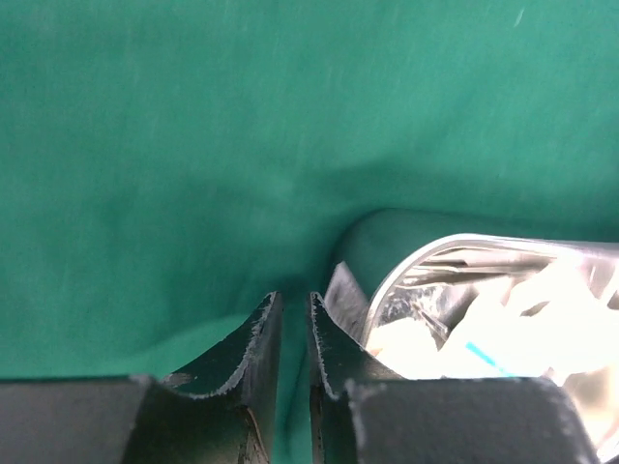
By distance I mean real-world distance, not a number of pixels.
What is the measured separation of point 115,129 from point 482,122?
13.8 centimetres

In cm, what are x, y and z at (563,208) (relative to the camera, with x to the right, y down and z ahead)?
(13.2, -1.4, 19.9)

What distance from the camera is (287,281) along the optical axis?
0.154 m

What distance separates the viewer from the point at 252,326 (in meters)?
0.107

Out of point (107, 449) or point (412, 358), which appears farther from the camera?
point (412, 358)

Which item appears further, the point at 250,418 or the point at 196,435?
the point at 250,418

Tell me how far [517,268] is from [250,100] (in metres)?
0.160

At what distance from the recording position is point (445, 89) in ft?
0.476

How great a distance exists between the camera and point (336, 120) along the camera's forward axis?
134mm

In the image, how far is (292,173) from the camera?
0.447 ft

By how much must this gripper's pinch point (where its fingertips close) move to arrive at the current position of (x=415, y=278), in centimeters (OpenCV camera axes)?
(5.5, -0.4, 2.9)

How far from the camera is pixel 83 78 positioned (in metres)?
0.103

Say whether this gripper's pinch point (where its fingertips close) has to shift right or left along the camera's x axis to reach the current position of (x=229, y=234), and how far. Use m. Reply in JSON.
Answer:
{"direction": "left", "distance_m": 0.023}

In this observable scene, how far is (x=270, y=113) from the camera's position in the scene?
4.92 inches

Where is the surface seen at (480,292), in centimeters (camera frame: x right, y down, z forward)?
(8.4, 2.9, 19.2)

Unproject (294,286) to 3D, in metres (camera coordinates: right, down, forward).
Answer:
(-0.009, 0.021, 0.157)

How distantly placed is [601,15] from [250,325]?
0.620 feet

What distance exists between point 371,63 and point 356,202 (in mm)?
51

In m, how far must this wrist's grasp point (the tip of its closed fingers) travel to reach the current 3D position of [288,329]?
0.024

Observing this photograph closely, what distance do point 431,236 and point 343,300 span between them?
4.6cm

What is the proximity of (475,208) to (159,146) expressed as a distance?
0.138 m

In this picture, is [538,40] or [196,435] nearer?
[196,435]

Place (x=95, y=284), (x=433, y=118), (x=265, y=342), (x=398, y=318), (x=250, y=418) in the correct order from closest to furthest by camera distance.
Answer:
(x=250, y=418), (x=265, y=342), (x=95, y=284), (x=433, y=118), (x=398, y=318)

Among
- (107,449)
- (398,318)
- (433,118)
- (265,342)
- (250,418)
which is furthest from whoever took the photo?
(398,318)

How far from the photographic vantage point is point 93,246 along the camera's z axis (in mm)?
121

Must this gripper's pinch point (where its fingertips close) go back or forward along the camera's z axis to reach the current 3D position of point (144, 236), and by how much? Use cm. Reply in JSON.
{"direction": "back", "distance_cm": 2.2}

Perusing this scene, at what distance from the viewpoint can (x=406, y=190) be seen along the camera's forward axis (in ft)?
0.518
